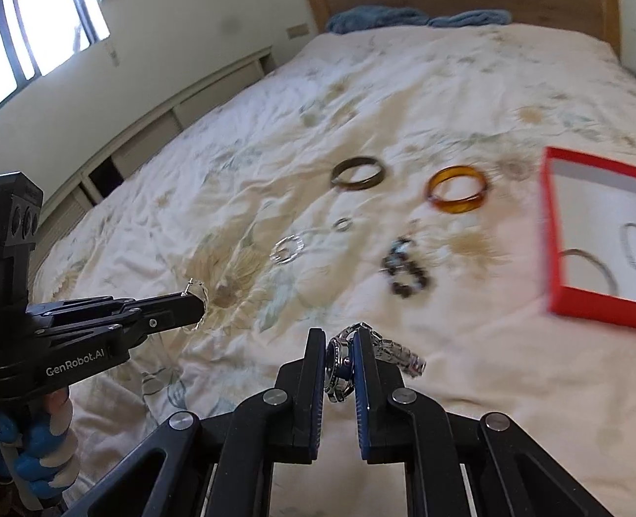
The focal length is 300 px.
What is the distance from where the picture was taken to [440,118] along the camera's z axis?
1.501 ft

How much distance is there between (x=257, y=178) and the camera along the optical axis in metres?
0.455

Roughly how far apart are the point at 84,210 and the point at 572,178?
1.696 meters

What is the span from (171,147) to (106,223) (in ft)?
1.279

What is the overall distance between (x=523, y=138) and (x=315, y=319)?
39.0 centimetres

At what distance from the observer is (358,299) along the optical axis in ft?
0.888

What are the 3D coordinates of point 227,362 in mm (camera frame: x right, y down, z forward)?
(-85, 97, 264)

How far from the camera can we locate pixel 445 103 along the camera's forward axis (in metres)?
0.494

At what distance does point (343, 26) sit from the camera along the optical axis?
117.7 cm

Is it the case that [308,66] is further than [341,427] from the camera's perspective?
Yes

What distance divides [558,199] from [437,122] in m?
0.263

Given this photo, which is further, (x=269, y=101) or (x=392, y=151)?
(x=269, y=101)

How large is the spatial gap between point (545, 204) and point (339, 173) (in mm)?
276

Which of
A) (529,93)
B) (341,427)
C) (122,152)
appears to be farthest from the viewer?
(122,152)

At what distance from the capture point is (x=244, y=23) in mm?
1605

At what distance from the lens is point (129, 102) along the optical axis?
1.179 meters

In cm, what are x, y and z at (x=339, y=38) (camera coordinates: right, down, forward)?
(8.4, -107.8, 120.3)

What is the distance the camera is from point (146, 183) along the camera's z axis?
2.277 feet

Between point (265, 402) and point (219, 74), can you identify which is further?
point (219, 74)

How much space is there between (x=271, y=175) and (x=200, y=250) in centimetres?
17.3

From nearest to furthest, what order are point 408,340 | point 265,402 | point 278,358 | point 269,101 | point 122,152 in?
1. point 265,402
2. point 408,340
3. point 278,358
4. point 269,101
5. point 122,152

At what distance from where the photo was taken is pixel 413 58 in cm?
78.8

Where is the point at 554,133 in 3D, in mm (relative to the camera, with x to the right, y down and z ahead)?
(372, -203, 345)
